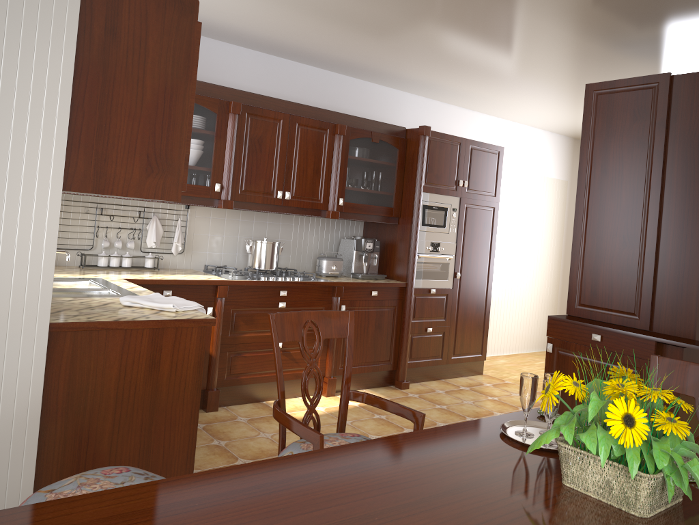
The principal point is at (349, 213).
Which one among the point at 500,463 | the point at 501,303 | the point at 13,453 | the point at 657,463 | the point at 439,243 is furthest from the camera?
the point at 501,303

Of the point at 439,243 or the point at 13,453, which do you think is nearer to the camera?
the point at 13,453

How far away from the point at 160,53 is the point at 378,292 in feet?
9.03

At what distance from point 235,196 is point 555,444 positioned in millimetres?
2867

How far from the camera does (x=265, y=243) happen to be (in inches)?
164

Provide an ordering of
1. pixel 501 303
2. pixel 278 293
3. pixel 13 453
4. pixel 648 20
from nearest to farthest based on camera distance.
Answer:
pixel 13 453 → pixel 648 20 → pixel 278 293 → pixel 501 303

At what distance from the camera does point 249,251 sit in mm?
4193

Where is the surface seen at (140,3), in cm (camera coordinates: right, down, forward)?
(-75, -76, 218)

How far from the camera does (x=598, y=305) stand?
348cm

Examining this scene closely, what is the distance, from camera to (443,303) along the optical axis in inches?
196

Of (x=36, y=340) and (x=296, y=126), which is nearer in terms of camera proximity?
(x=36, y=340)

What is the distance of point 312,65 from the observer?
4.76m

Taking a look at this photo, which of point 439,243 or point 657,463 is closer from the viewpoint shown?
point 657,463

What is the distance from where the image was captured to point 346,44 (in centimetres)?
411

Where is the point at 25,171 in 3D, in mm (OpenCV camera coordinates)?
(-989, -131, 1843)

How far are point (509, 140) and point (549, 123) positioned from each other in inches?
17.3

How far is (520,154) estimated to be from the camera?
21.1ft

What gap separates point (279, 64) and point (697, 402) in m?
3.72

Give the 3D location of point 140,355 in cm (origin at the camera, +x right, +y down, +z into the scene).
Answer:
(-77, 52, 221)

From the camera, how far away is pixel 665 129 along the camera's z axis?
326cm

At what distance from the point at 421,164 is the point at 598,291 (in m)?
1.69

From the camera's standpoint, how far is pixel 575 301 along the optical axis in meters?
3.60

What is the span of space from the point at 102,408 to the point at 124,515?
4.40ft
